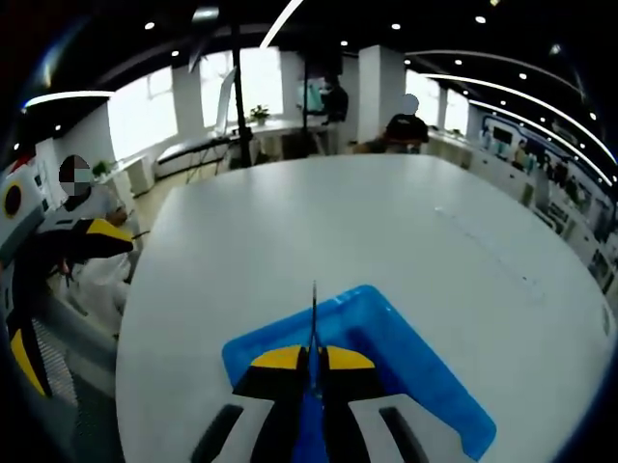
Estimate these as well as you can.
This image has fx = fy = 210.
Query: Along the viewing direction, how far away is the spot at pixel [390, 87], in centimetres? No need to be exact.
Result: ~269 centimetres.
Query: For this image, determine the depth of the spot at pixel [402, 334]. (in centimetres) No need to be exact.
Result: ~13 centimetres.
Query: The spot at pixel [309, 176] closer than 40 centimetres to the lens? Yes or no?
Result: No.
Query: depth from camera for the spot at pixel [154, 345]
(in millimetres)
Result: ~155 millimetres.
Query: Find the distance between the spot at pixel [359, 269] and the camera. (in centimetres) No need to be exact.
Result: ~25 centimetres.
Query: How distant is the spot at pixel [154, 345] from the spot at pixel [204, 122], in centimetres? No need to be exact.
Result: ~420 centimetres.
